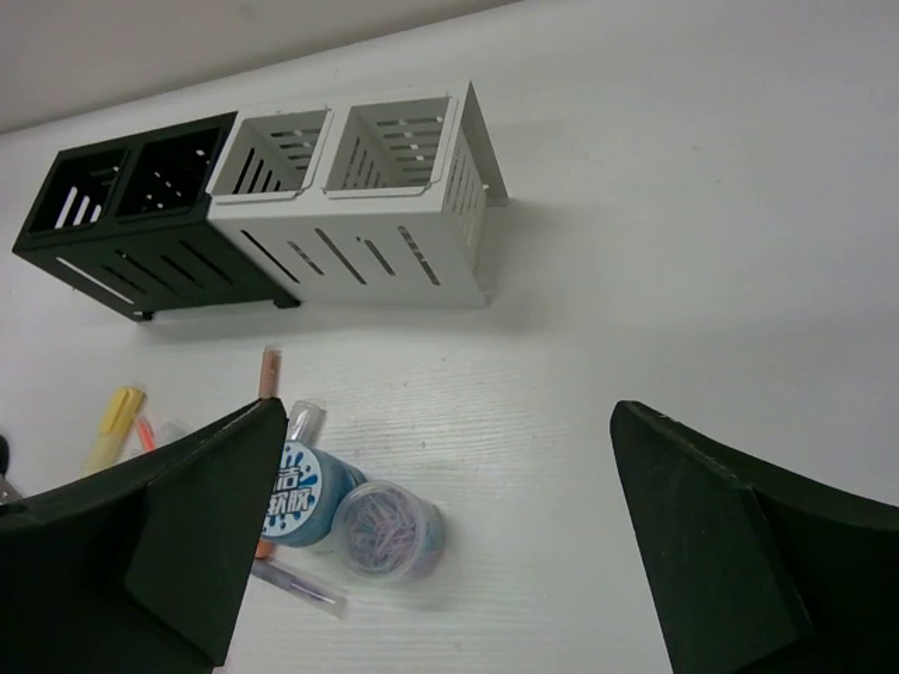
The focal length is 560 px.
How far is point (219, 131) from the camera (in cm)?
42.4
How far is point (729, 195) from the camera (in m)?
0.41
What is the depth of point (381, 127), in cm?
39.4
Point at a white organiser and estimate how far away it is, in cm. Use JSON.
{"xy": [354, 197], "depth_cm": 34.7}
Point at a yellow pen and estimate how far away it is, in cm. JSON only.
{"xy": [127, 400], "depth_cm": 48.7}
